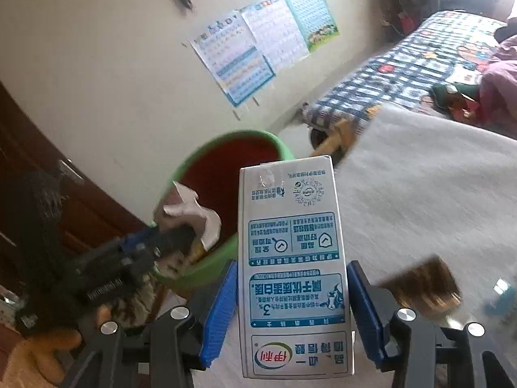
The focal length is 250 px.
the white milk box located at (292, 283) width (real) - 5 centimeters.
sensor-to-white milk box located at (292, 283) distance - 11 centimeters.
